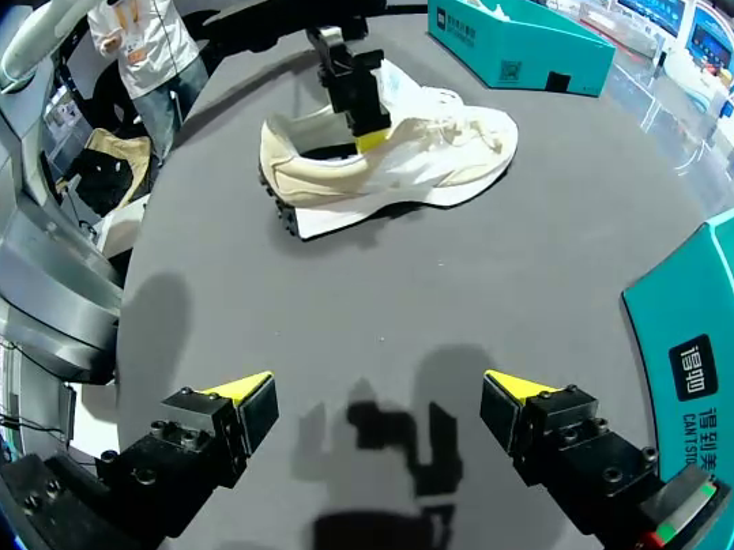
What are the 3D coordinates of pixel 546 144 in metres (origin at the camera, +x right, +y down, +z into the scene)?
(0.255, -0.187, 0.324)

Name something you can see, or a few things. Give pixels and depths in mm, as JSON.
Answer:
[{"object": "shoe", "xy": [416, 150], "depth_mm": 241}]

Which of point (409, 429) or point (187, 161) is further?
point (187, 161)

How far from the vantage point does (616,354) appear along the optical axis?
0.649ft

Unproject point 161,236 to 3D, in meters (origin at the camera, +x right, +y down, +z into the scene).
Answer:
(-0.296, -0.055, 0.336)

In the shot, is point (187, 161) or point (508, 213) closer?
point (508, 213)

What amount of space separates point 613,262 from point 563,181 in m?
0.12

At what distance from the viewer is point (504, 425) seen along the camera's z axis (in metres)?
0.08

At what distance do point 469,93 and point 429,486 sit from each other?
0.53 m

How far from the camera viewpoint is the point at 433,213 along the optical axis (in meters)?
0.29

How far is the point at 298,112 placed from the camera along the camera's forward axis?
1.361 ft

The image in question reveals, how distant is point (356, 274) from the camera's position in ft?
0.89

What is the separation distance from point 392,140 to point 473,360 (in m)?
0.20

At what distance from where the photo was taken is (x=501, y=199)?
0.29 m

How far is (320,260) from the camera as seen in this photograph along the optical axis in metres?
0.28

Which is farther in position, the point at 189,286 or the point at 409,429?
the point at 189,286

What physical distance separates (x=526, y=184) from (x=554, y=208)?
1.81 inches

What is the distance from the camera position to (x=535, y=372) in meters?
0.21
